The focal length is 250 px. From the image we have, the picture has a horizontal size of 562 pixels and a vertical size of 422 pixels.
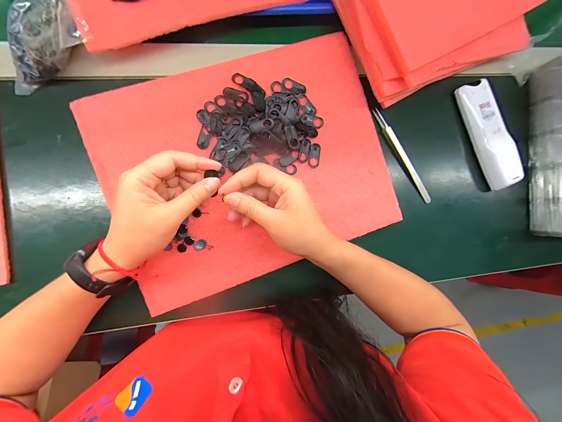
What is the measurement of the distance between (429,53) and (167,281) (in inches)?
16.23

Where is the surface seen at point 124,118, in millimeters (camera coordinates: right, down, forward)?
(-182, -108, 288)

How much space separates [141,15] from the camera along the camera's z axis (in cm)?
26.9

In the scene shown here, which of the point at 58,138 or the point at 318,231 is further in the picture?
the point at 58,138

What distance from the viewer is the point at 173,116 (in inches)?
11.65

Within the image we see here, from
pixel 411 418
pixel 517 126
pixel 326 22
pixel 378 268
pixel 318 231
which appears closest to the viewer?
pixel 411 418

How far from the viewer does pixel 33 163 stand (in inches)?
11.18

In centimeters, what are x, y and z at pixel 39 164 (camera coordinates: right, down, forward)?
(-27.9, -5.3, 28.6)

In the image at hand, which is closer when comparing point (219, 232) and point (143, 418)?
point (143, 418)

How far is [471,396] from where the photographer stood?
200 millimetres

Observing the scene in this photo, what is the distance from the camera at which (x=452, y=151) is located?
399 millimetres

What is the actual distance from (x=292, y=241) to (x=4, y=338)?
28.2cm

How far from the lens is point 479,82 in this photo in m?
0.359

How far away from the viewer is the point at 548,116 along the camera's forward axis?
1.200ft

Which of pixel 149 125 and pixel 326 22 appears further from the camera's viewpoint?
pixel 326 22

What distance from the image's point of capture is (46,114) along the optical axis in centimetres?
28.3

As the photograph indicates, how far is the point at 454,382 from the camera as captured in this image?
0.212 m

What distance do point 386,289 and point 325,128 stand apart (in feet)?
0.697

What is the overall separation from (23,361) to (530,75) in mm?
735

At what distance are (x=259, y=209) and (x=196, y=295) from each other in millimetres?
147

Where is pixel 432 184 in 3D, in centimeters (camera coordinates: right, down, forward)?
(24.6, -4.2, 40.1)

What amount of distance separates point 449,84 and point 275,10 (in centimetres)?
27.4

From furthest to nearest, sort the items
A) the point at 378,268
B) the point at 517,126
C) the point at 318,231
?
the point at 517,126, the point at 378,268, the point at 318,231
